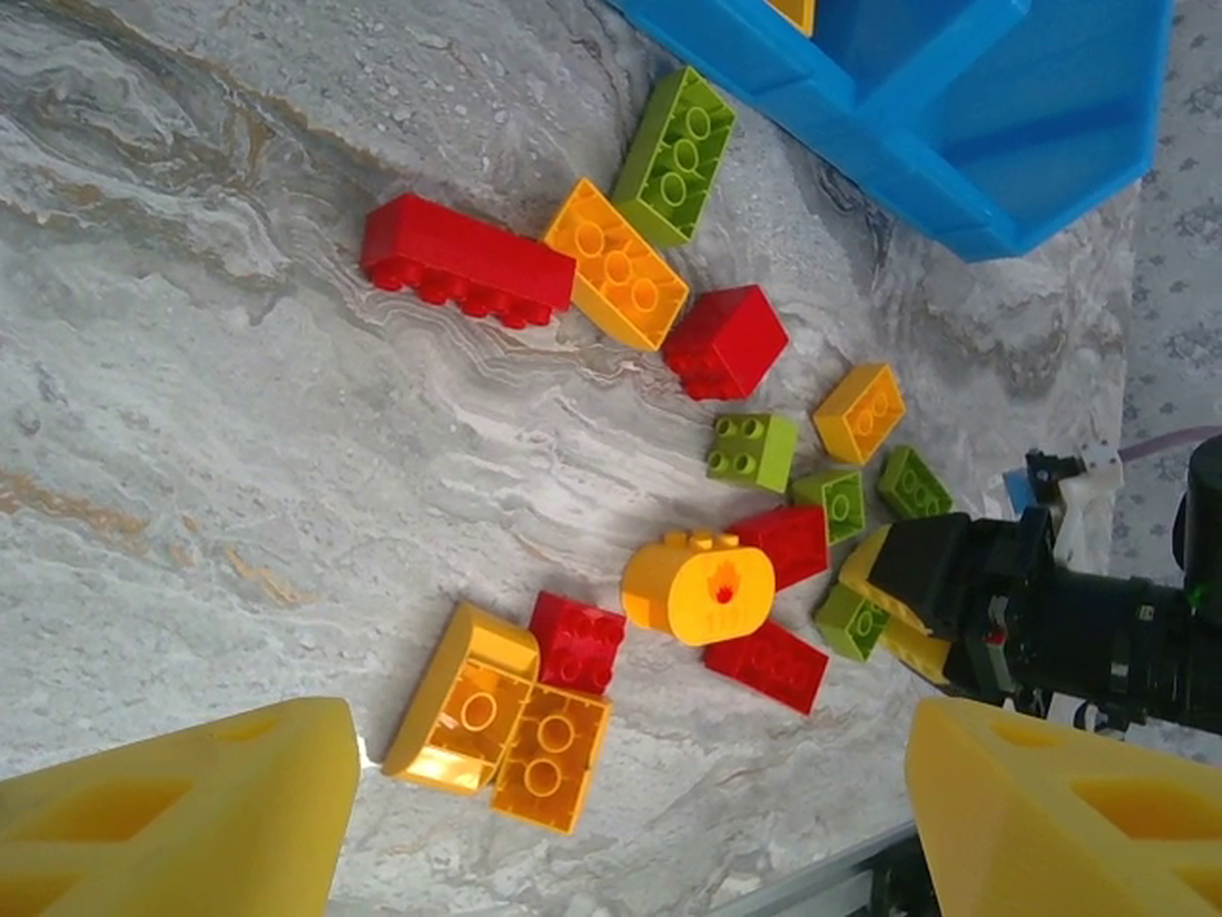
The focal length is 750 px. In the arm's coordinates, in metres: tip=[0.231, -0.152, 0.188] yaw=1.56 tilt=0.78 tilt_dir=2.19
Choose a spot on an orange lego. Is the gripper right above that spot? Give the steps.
Orange lego: pixel (625, 287)
Going straight down, the gripper lands at: (274, 563)
Offset right in the image: about 0.122 m
Offset up in the image: about 0.097 m
Image right, in the arm's axes = (cos(yaw), sin(yaw)) = (cos(1.56), sin(1.56)) = (0.011, 1.000)
Image up, in the arm's axes = (-sin(yaw), cos(yaw)) = (-1.000, 0.011)
Move = offset right * image right + offset up * image up = 0.122 * (0.011, 1.000) + 0.097 * (-1.000, 0.011) = (-0.096, 0.123) m
New position = tip + move = (0.231, -0.152) + (-0.096, 0.123) = (0.135, -0.029) m
Distance to move = sqrt((-0.096)^2 + 0.123^2) = 0.156 m
Lined up (within 0.02 m)? 0.156 >= 0.02, so no
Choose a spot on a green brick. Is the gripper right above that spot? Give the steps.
Green brick: pixel (663, 186)
Going straight down, the gripper lands at: (274, 563)
Offset right in the image: about 0.143 m
Offset up in the image: about 0.142 m
Image right, in the arm's axes = (cos(yaw), sin(yaw)) = (cos(1.56), sin(1.56)) = (0.011, 1.000)
Image up, in the arm's axes = (-sin(yaw), cos(yaw)) = (-1.000, 0.011)
Move = offset right * image right + offset up * image up = 0.143 * (0.011, 1.000) + 0.142 * (-1.000, 0.011) = (-0.140, 0.145) m
New position = tip + move = (0.231, -0.152) + (-0.140, 0.145) = (0.091, -0.007) m
Distance to move = sqrt((-0.140)^2 + 0.145^2) = 0.202 m
Lined up (within 0.02 m)? 0.202 >= 0.02, so no
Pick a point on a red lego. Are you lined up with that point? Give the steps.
Red lego: pixel (426, 247)
Going straight down, the gripper lands at: (274, 563)
Offset right in the image: about 0.036 m
Offset up in the image: about 0.096 m
Image right, in the arm's axes = (cos(yaw), sin(yaw)) = (cos(1.56), sin(1.56)) = (0.011, 1.000)
Image up, in the arm's axes = (-sin(yaw), cos(yaw)) = (-1.000, 0.011)
Move = offset right * image right + offset up * image up = 0.036 * (0.011, 1.000) + 0.096 * (-1.000, 0.011) = (-0.096, 0.037) m
New position = tip + move = (0.231, -0.152) + (-0.096, 0.037) = (0.135, -0.115) m
Distance to move = sqrt((-0.096)^2 + 0.037^2) = 0.103 m
Lined up (within 0.02 m)? 0.103 >= 0.02, so no
